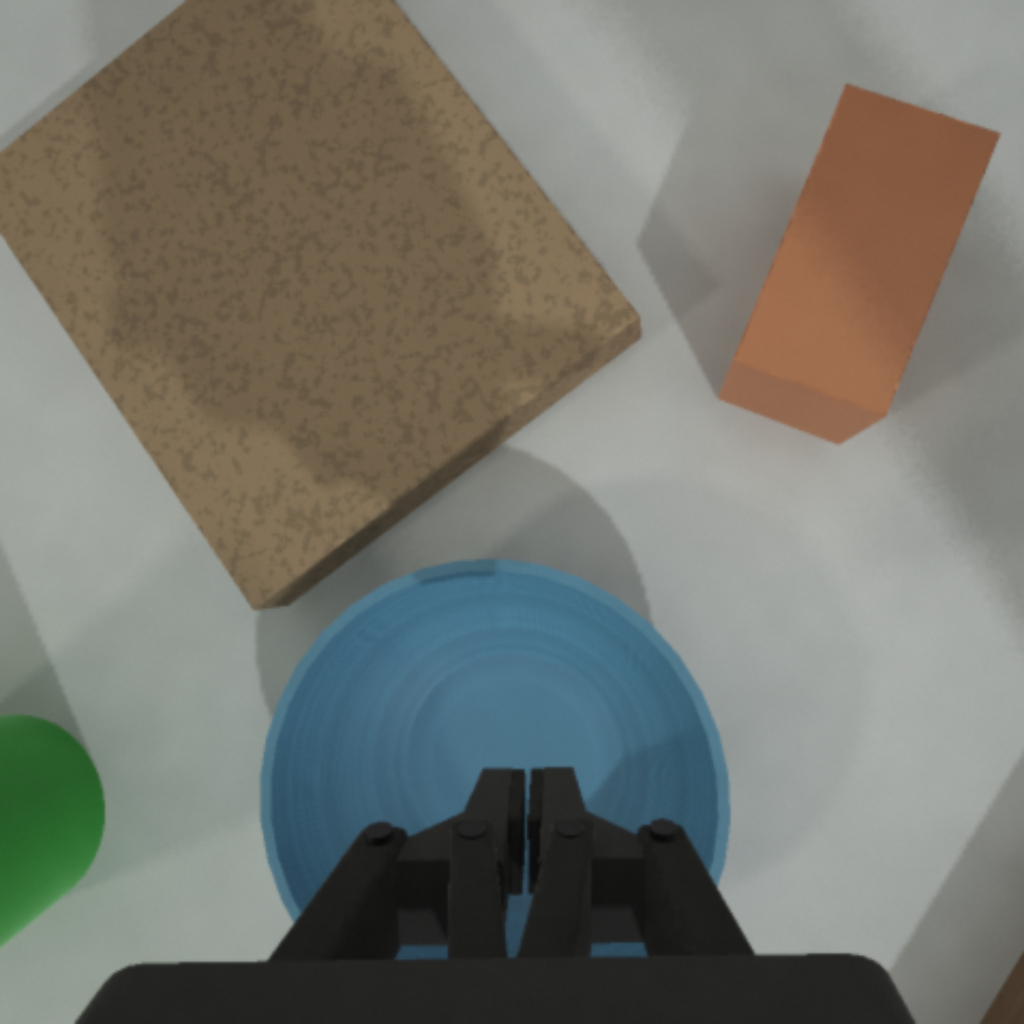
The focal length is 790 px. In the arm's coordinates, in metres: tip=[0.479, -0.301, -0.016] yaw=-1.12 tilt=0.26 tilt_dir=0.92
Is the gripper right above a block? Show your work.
Block: pixel (857, 266)
Where the gripper would land: (573, 716)
Gap right in the image: about 0.075 m
Gap up in the image: about 0.117 m
Image right, in the arm's axes = (cos(yaw), sin(yaw)) = (cos(-1.12), sin(-1.12)) = (0.436, -0.900)
Image up, in the arm's axes = (-sin(yaw), cos(yaw)) = (0.900, 0.436)
Move = gap right * image right + gap up * image up = 0.075 * (0.436, -0.900) + 0.117 * (0.900, 0.436) = (0.138, -0.016) m
Target = tip + move = (0.479, -0.301) + (0.138, -0.016) = (0.617, -0.317) m
Distance to move = sqrt(0.138^2 + (-0.016)^2) = 0.139 m
Lined up (within 0.02 m)? 0.139 >= 0.02, so no
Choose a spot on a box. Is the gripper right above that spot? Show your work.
Box: pixel (300, 273)
Where the gripper would land: (573, 716)
Gap right in the image: about -0.077 m
Gap up in the image: about 0.132 m
Image right, in the arm's axes = (cos(yaw), sin(yaw)) = (cos(-1.12), sin(-1.12)) = (0.436, -0.900)
Image up, in the arm's axes = (-sin(yaw), cos(yaw)) = (0.900, 0.436)
Move = gap right * image right + gap up * image up = -0.077 * (0.436, -0.900) + 0.132 * (0.900, 0.436) = (0.085, 0.127) m
Target = tip + move = (0.479, -0.301) + (0.085, 0.127) = (0.564, -0.174) m
Distance to move = sqrt(0.085^2 + 0.127^2) = 0.153 m
Lined up (within 0.02 m)? 0.153 >= 0.02, so no
